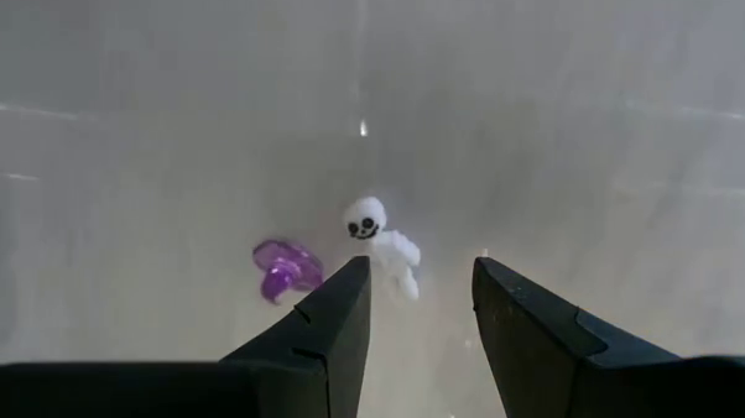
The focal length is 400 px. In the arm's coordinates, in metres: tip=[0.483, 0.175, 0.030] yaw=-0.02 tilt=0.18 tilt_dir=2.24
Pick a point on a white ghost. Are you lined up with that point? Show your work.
White ghost: at (385, 244)
Where the gripper would land: (435, 254)
Offset right in the picture ≈ -0.016 m
Offset up in the picture ≈ 0.004 m
Picture right, in the arm's axes = (cos(yaw), sin(yaw)) = (cos(-0.02), sin(-0.02)) = (1.000, -0.020)
Picture up, in the arm's axes = (-sin(yaw), cos(yaw)) = (0.020, 1.000)
Move = offset right × picture right + offset up × picture up = -0.016 × (1.000, -0.020) + 0.004 × (0.020, 1.000) = (-0.016, 0.004) m
New position = tip + move = (0.483, 0.175) + (-0.016, 0.004) = (0.467, 0.179) m
Distance to move = √((-0.016)² + 0.004²) = 0.016 m
Lined up (within 0.02 m)? 0.016 < 0.02, so yes
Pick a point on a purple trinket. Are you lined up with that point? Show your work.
Purple trinket: at (284, 270)
Where the gripper would land: (435, 254)
Offset right in the picture ≈ -0.050 m
Offset up in the picture ≈ -0.006 m
Picture right, in the arm's axes = (cos(yaw), sin(yaw)) = (cos(-0.02), sin(-0.02)) = (1.000, -0.020)
Picture up, in the arm's axes = (-sin(yaw), cos(yaw)) = (0.020, 1.000)
Move = offset right × picture right + offset up × picture up = -0.050 × (1.000, -0.020) + (-0.006) × (0.020, 1.000) = (-0.050, -0.005) m
New position = tip + move = (0.483, 0.175) + (-0.050, -0.005) = (0.433, 0.170) m
Distance to move = √((-0.050)² + (-0.005)²) = 0.050 m
Lined up (within 0.02 m)? 0.050 ≥ 0.02, so no
